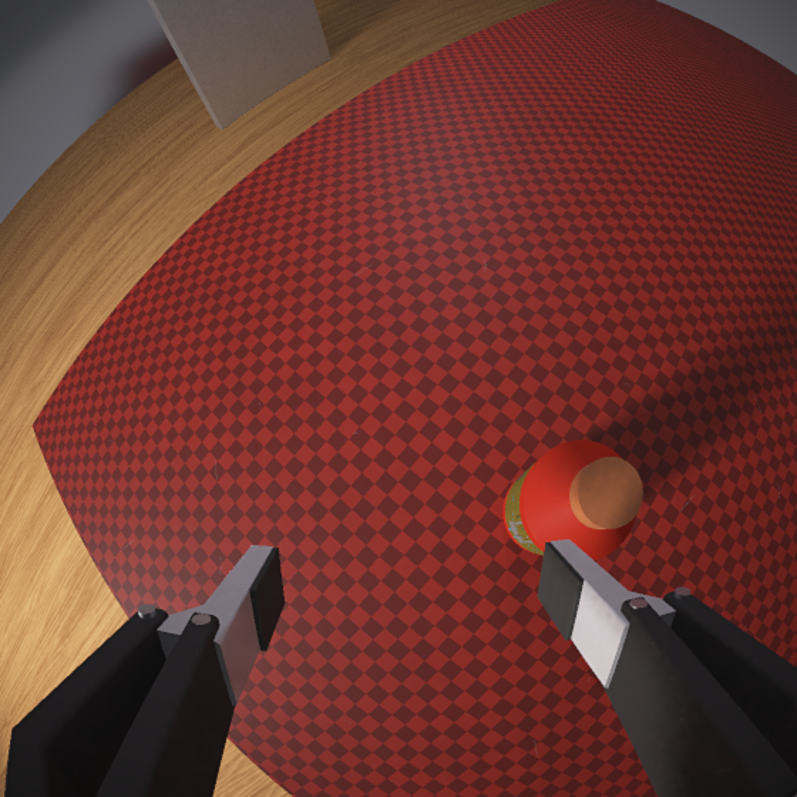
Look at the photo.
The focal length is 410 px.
How far sideways must you move the gripper to be aligned with the bottle seen at x=567, y=503, in cm? Count right as positive. Answer: +7.1
How far sideways must you move the gripper to be aligned with the surface at x=706, y=352, in cm? Positive means right. Answer: +27.3
How far sideways must you move the gripper to be aligned with the surface at x=100, y=517, in cm? Positive means right. Answer: -29.3
How far sideways must you move the gripper to be aligned with the surface at x=312, y=488, in cm? Use signs: + is right. Answer: -6.4
Forward gap along the tool axis between gripper tips and the bottle seen at x=567, y=503, in cm? Answer: 3.8
